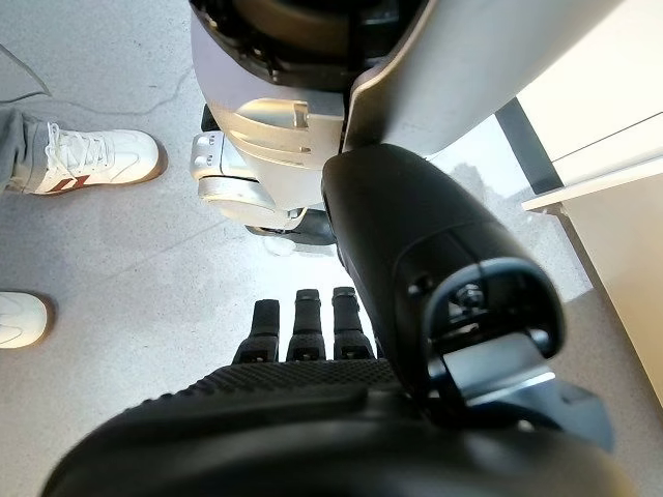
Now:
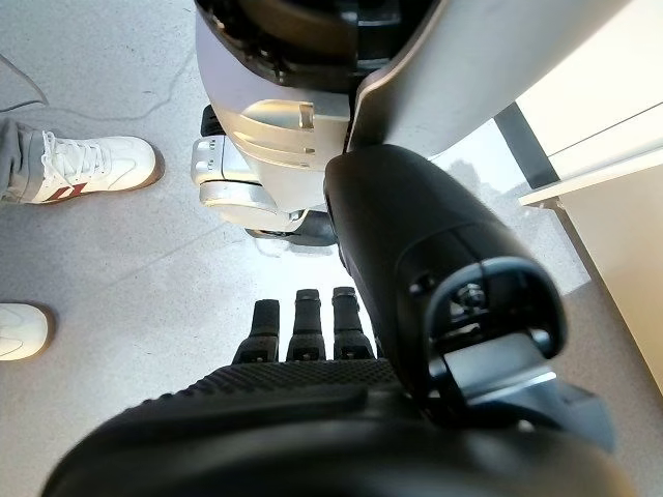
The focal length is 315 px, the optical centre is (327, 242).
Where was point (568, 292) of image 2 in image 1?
[569, 300]
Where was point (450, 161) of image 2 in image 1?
[453, 164]
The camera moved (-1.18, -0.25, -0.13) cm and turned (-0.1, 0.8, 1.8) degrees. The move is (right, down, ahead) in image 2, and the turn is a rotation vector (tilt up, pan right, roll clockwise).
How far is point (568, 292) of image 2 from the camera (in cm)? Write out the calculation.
Match in image 1: (569, 300)
Lens distortion: small
Without the rotation = (569, 300) rotated by (0.1, -0.8, -1.8) degrees = (564, 291)
Shift in x = 564 - 568 = -4 px, too small to triangulate
Estimated depth ≈ 81.5 cm
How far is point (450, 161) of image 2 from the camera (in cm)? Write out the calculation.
Match in image 1: (453, 164)
Lens distortion: small
Without the rotation = (453, 164) rotated by (0.1, -0.8, -1.8) degrees = (445, 160)
Shift in x = 445 - 450 = -5 px, too small to triangulate
Estimated depth ≈ 83.1 cm
